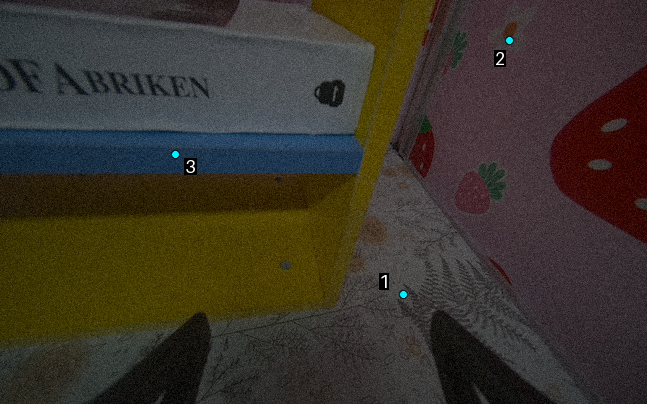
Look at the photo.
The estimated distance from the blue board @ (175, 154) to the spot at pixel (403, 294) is 214 mm.
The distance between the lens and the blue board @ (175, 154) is 95 mm.
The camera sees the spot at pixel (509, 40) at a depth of 293 mm.
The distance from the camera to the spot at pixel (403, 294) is 218 mm.
